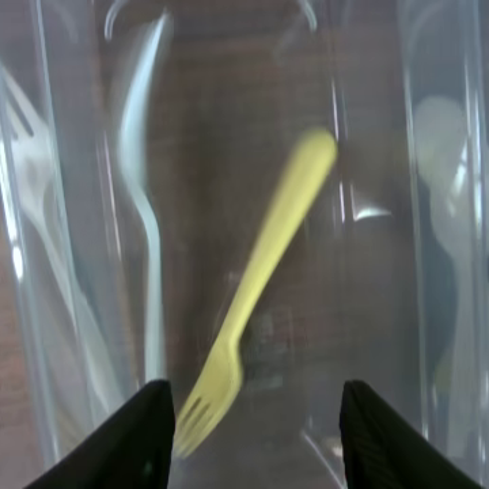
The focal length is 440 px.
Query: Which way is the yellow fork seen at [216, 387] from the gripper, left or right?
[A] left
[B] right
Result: A
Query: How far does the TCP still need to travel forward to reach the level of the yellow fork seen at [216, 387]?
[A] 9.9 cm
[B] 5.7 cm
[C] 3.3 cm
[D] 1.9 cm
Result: A
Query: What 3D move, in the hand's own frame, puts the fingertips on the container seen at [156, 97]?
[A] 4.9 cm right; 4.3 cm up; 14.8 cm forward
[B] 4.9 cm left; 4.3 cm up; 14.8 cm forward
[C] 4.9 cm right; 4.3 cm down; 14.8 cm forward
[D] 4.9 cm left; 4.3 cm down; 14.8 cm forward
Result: B
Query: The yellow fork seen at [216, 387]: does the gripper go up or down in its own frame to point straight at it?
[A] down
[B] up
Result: A
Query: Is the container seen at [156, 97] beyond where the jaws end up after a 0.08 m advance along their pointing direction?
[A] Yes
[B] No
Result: A
